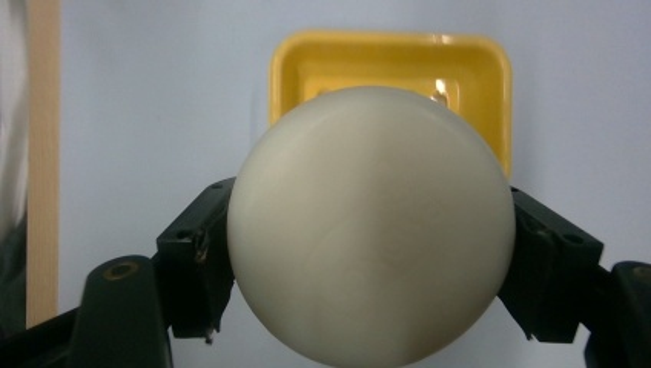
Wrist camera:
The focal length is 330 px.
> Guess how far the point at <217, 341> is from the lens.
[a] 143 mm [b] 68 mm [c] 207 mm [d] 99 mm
[c] 207 mm
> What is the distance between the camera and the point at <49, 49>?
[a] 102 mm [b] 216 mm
[b] 216 mm
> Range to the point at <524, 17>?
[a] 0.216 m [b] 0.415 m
[a] 0.216 m
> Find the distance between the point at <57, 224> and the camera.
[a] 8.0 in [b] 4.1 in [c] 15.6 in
[a] 8.0 in
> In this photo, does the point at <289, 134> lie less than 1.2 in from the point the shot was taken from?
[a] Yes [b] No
[b] No
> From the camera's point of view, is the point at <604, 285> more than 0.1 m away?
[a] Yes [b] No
[b] No
